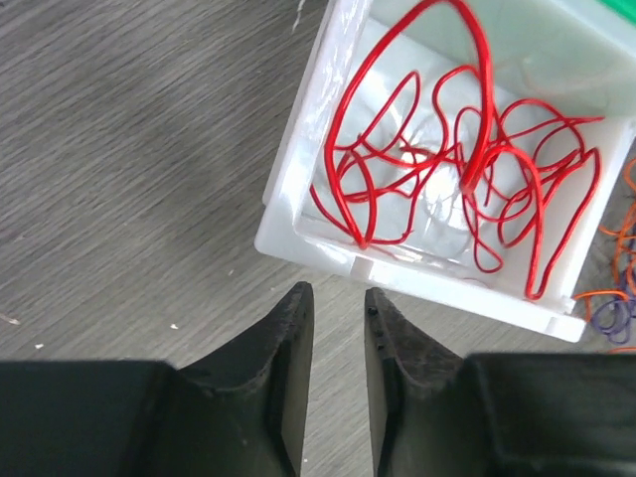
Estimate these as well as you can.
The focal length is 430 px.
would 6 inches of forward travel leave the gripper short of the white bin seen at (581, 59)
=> No
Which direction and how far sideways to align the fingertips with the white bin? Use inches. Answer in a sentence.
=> The side offset from the fingertips to the white bin works out to 3.9 inches right.
